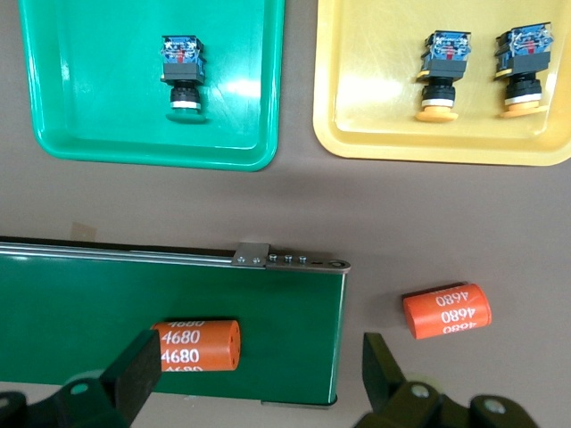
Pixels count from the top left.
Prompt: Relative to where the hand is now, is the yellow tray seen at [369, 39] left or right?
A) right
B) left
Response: A

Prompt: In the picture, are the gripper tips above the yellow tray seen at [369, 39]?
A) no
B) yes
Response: A

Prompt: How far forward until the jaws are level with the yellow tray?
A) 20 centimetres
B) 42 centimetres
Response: A

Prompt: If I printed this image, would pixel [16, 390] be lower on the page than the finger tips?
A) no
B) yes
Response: B

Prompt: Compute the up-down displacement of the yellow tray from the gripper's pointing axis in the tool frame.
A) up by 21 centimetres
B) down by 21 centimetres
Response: A

